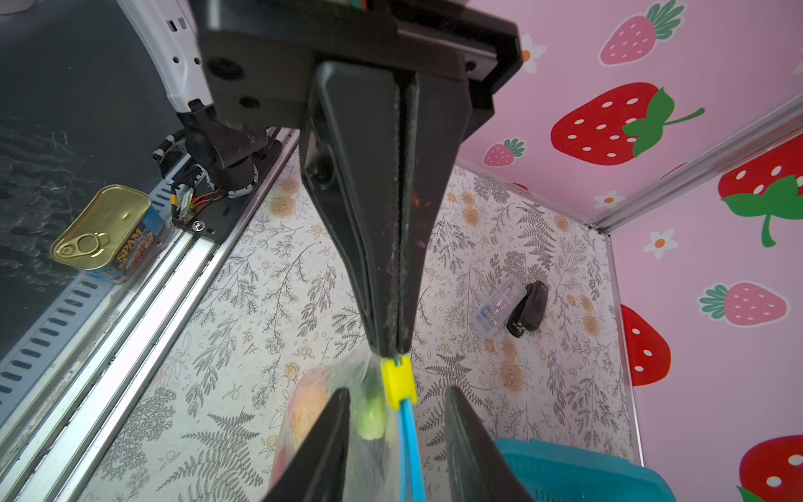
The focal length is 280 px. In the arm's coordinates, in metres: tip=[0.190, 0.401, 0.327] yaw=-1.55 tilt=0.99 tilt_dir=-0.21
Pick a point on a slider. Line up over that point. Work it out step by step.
Slider: at (397, 382)
Where the gripper would land: (393, 405)
Error right in the picture ≈ -0.002 m
Error up in the picture ≈ 0.006 m
Picture right, in the arm's axes = (cos(yaw), sin(yaw)) = (cos(-1.55), sin(-1.55)) = (0.021, -1.000)
Picture up, in the arm's axes = (-sin(yaw), cos(yaw)) = (1.000, 0.021)
Move = error right × picture right + error up × picture up = -0.002 × (0.021, -1.000) + 0.006 × (1.000, 0.021) = (0.006, 0.002) m
New position = tip + move = (0.190, 0.401) + (0.006, 0.002) = (0.196, 0.403) m
Distance to move = √(0.006² + 0.002²) = 0.006 m
Lined up before moving (within 0.02 m)? 0.006 < 0.02, so yes
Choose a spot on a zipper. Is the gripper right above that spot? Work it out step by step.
Zipper: at (407, 444)
Where the gripper would land: (393, 405)
Error right in the picture ≈ 0.003 m
Error up in the picture ≈ -0.010 m
Picture right, in the arm's axes = (cos(yaw), sin(yaw)) = (cos(-1.55), sin(-1.55)) = (0.021, -1.000)
Picture up, in the arm's axes = (-sin(yaw), cos(yaw)) = (1.000, 0.021)
Move = error right × picture right + error up × picture up = 0.003 × (0.021, -1.000) + (-0.010) × (1.000, 0.021) = (-0.010, -0.003) m
New position = tip + move = (0.190, 0.401) + (-0.010, -0.003) = (0.180, 0.398) m
Distance to move = √((-0.010)² + (-0.003)²) = 0.010 m
Lined up (within 0.02 m)? 0.010 < 0.02, so yes
